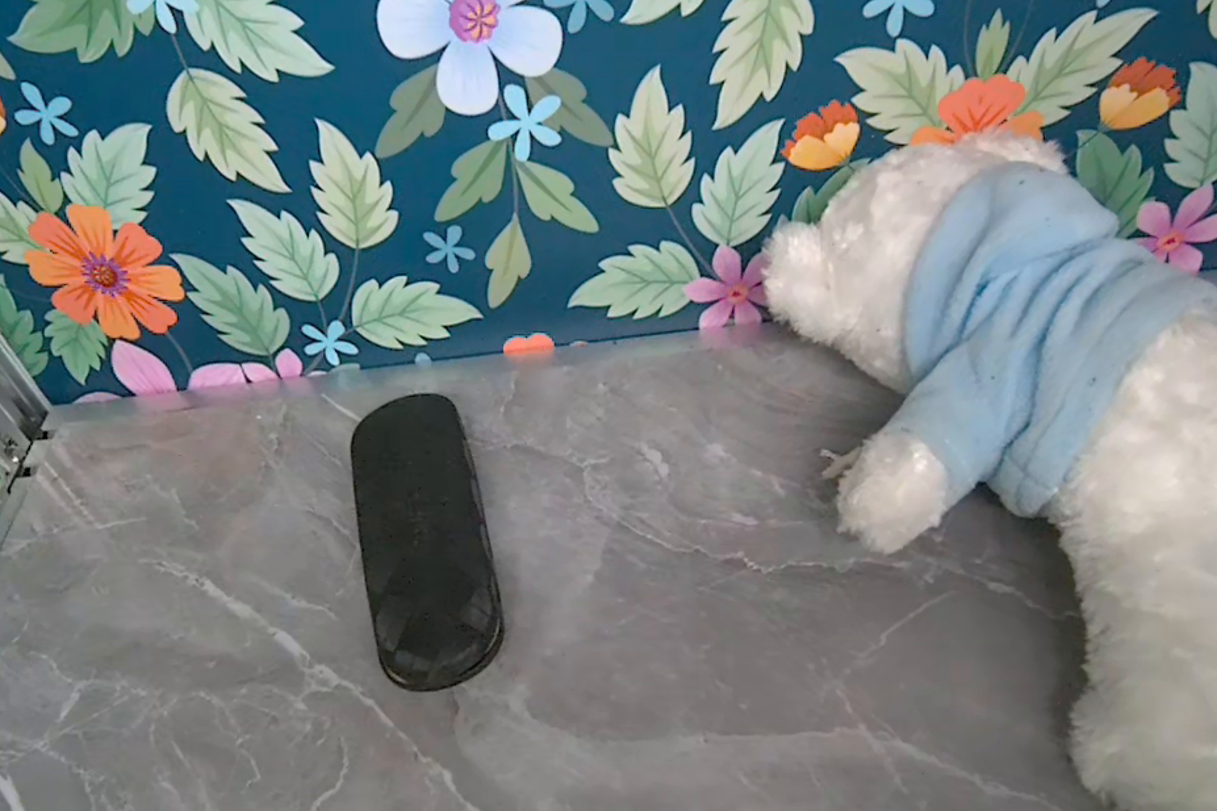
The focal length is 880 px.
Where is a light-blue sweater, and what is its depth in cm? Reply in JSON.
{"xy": [1038, 305], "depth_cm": 35.3}
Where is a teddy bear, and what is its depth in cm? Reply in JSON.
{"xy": [1091, 392], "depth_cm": 33.3}
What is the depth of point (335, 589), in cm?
44.3
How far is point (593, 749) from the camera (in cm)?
37.2
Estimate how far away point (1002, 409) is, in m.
0.354
